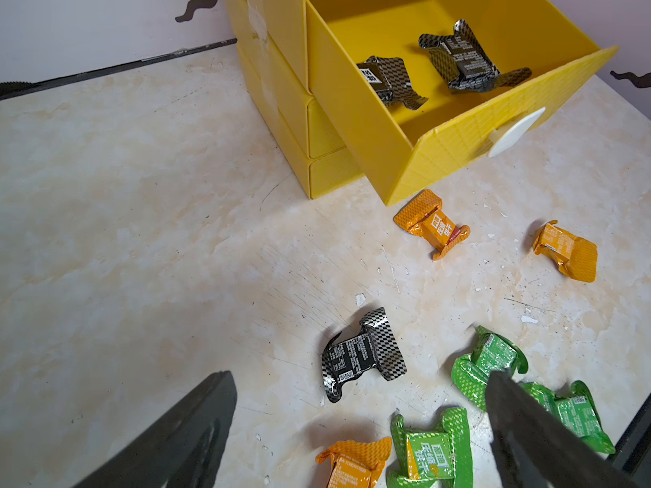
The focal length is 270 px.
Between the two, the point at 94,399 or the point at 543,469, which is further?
the point at 94,399

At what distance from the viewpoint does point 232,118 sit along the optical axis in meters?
0.398

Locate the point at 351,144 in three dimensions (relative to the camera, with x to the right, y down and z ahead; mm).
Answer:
(19, -64, 183)

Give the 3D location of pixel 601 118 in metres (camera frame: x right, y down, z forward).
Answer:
(0.520, -0.221, 0.452)

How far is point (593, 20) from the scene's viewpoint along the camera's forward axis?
1.717ft

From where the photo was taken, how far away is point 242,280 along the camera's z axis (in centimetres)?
31.3

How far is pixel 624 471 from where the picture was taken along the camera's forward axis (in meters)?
0.251

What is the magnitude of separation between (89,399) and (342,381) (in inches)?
8.77

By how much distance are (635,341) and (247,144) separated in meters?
0.550

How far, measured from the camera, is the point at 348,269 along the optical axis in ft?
1.058

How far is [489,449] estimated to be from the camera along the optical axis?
0.259 meters

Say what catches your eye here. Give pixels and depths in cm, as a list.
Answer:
- loose black cookie (362, 354): 27.1 cm

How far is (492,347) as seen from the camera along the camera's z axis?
277mm

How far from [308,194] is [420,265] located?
0.530 feet

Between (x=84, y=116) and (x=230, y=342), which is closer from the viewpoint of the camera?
(x=230, y=342)

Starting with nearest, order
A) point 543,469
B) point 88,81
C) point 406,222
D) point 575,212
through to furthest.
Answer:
point 543,469 → point 406,222 → point 575,212 → point 88,81

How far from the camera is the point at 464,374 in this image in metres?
0.271

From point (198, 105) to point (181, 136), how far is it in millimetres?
57
